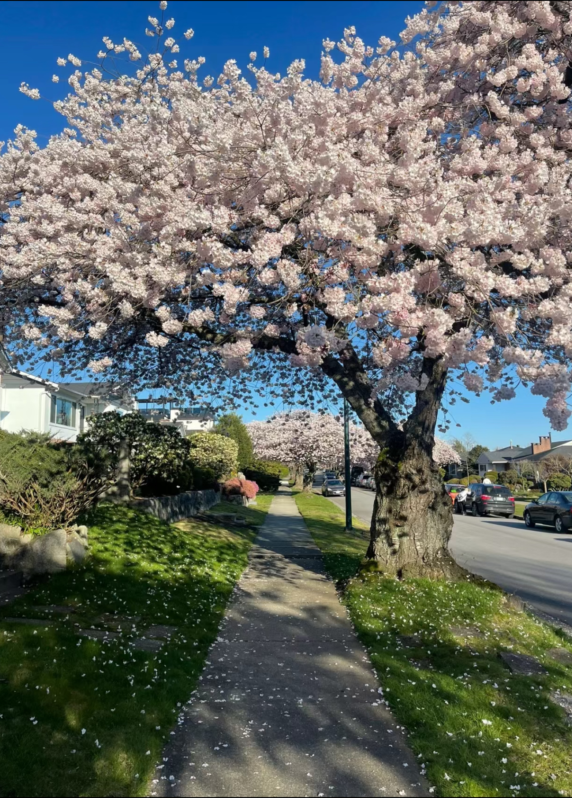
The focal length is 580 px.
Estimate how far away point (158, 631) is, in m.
6.62
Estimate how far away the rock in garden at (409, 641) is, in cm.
662.9
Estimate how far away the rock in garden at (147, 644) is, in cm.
608.6
